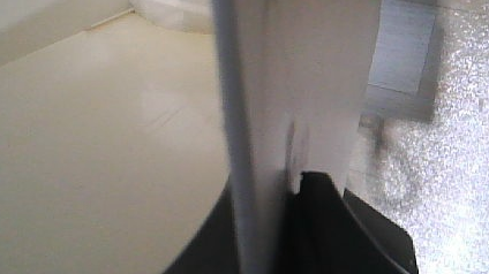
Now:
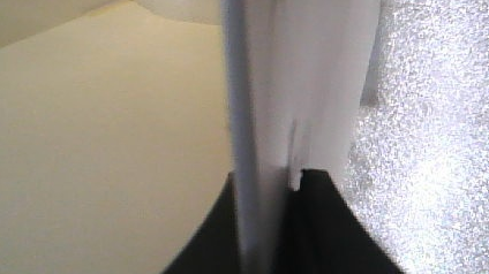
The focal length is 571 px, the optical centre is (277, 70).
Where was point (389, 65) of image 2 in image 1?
[448, 63]
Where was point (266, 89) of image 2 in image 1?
moved
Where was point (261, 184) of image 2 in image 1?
on the gripper
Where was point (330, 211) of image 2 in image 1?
on the gripper
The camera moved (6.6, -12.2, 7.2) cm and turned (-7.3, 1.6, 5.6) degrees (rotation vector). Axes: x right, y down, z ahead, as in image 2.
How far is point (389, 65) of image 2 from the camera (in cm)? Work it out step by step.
Same point in image 1: (448, 63)
Lens distortion: small
Without the rotation = (448, 63) rotated by (7.3, -1.6, -5.6) degrees = (428, -26)
Shift in y = -26 - 65 = -91 px
Pixels from centre = -26 - 70 = -96 px
Depth = (focal length × move down - pixels from centre × move ahead) / shift = (571 × (-12.2) - (-96) × 7.2) / (-91) = (-6966.2 - (-691.2)) / (-91) = -6275 / (-91) = 69.0 cm
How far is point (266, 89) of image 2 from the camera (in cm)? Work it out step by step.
Same point in image 1: it moved, so can't triangulate
Depth by eye ≈ 9.4 cm
